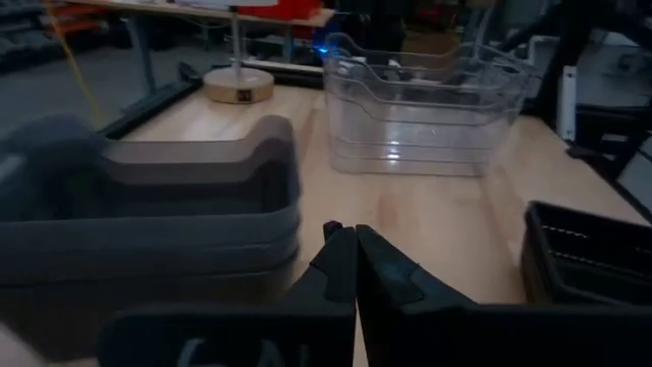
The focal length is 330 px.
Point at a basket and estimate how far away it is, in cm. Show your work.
Location: (424, 108)
Endpoints: (326, 101), (516, 116)
Apparent size = √((516 - 326)² + (116 - 101)²) = 191 px
Actual size ≈ 24.6 cm
Depth = focal length × actual size / apparent size = 330 × 24.6 / 191 = 42.5 cm
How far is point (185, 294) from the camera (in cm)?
20.2
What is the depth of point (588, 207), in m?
0.440
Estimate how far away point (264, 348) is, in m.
0.034
